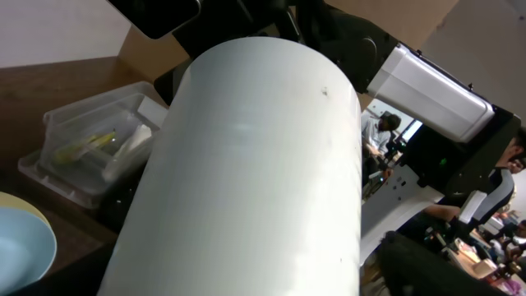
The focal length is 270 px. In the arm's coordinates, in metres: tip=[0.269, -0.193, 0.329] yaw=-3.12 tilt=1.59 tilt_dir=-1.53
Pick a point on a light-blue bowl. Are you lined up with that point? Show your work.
Light-blue bowl: at (28, 241)
Going straight down, the gripper lands at: (262, 242)
Error right in the image: about -0.148 m
Error up in the image: about 0.176 m
Image right, in the arm's axes = (cos(yaw), sin(yaw)) = (cos(-3.12), sin(-3.12)) = (-1.000, -0.022)
Image up, in the arm's axes = (-sin(yaw), cos(yaw)) = (0.022, -1.000)
Move = error right * image right + error up * image up = -0.148 * (-1.000, -0.022) + 0.176 * (0.022, -1.000) = (0.152, -0.173) m
Goal = tip + move = (0.269, -0.193) + (0.152, -0.173) = (0.421, -0.366) m
Length of the move = sqrt(0.152^2 + (-0.173)^2) = 0.230 m
Lined up (within 0.02 m)? 0.230 >= 0.02, so no
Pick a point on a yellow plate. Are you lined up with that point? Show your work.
Yellow plate: at (10, 201)
Going straight down, the gripper lands at: (262, 242)
Error right in the image: about -0.199 m
Error up in the image: about 0.207 m
Image right, in the arm's axes = (cos(yaw), sin(yaw)) = (cos(-3.12), sin(-3.12)) = (-1.000, -0.022)
Image up, in the arm's axes = (-sin(yaw), cos(yaw)) = (0.022, -1.000)
Move = error right * image right + error up * image up = -0.199 * (-1.000, -0.022) + 0.207 * (0.022, -1.000) = (0.204, -0.203) m
Goal = tip + move = (0.269, -0.193) + (0.204, -0.203) = (0.473, -0.396) m
Length of the move = sqrt(0.204^2 + (-0.203)^2) = 0.288 m
Lined up (within 0.02 m)? 0.288 >= 0.02, so no
